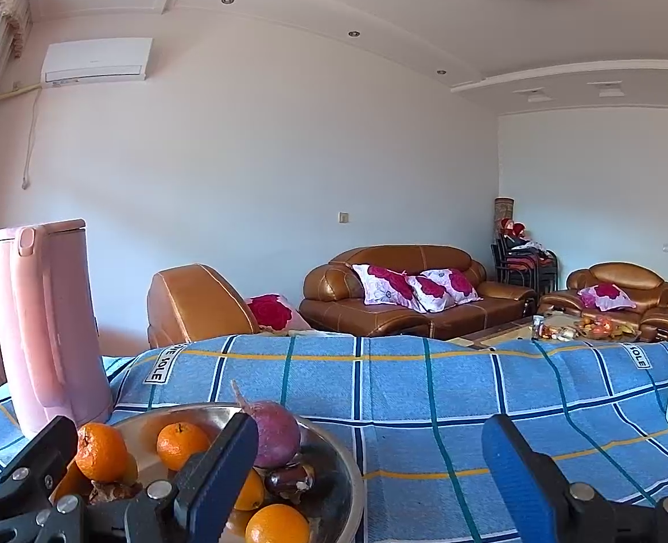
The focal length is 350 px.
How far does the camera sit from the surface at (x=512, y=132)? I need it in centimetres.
409.1 centimetres
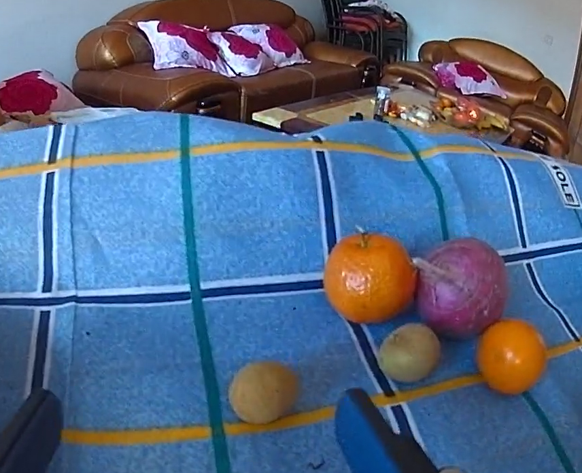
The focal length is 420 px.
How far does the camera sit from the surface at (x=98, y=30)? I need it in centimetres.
204.8 centimetres
